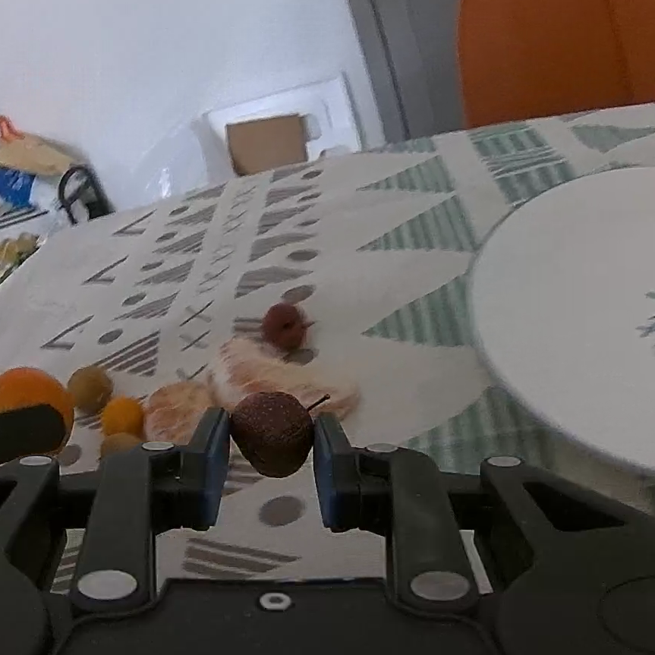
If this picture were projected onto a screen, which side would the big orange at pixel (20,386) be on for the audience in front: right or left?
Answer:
left
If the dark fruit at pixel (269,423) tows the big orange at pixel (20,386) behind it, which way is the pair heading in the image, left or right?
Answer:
right
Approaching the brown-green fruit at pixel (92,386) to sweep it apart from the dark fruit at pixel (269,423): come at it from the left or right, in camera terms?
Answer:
right
